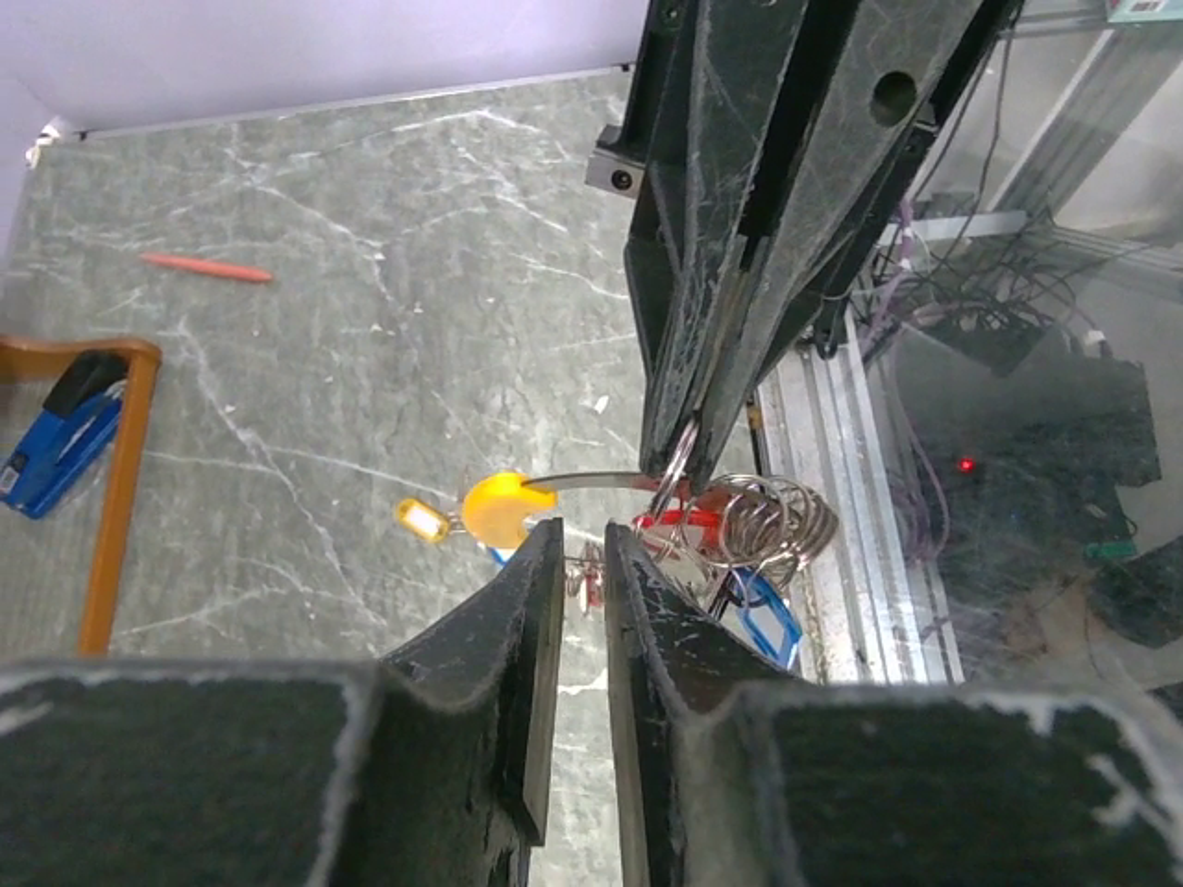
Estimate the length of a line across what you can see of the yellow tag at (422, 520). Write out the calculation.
True span ≈ 4.9 cm
Opposite edges: (396, 506), (447, 534)
Span in the image = √((447 − 396)² + (534 − 506)²) = 58 px
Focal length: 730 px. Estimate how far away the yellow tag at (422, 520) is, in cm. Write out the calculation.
Depth = focal length × true span / span in the image = 730 × 4.9 / 58 = 61.7 cm
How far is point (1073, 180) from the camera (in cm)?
69.1
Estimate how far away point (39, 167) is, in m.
0.76
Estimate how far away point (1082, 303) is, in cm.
62.8
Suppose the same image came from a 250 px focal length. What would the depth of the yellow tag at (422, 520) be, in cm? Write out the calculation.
Depth = focal length × true span / span in the image = 250 × 4.9 / 58 = 21.1 cm
